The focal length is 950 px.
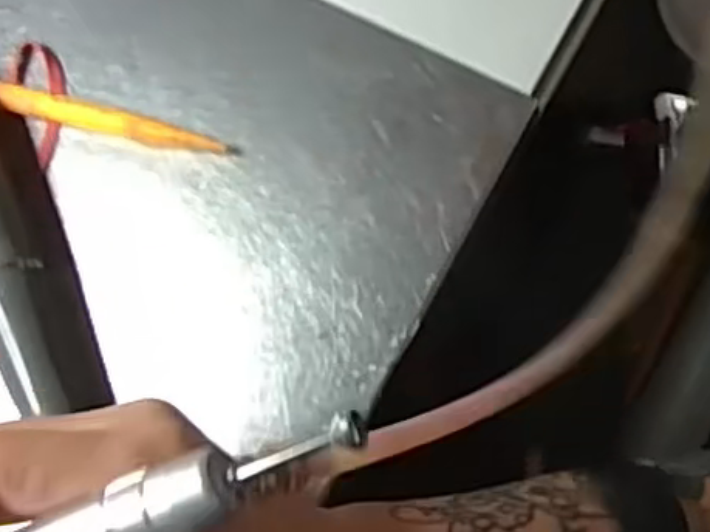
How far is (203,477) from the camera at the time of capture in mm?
204

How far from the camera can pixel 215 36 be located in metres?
0.36

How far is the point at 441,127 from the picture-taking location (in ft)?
1.08

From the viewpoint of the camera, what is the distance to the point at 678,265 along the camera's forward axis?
0.43 m

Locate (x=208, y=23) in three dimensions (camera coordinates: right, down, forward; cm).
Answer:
(-5.1, -8.4, 36.0)

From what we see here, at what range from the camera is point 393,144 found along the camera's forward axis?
0.33m

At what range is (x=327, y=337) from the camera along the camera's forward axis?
0.32 meters

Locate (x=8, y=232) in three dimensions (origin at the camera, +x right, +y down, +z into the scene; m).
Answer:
(-0.113, -0.009, 0.330)

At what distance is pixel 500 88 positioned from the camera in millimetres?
330

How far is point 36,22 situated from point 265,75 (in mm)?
85

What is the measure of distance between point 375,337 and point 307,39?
0.11 meters

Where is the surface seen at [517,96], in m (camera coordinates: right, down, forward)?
(0.056, -0.056, 0.328)

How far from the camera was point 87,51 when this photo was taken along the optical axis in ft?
1.19

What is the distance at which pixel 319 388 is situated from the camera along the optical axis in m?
0.32

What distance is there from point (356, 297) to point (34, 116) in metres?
0.13

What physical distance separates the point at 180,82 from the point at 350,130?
64 mm
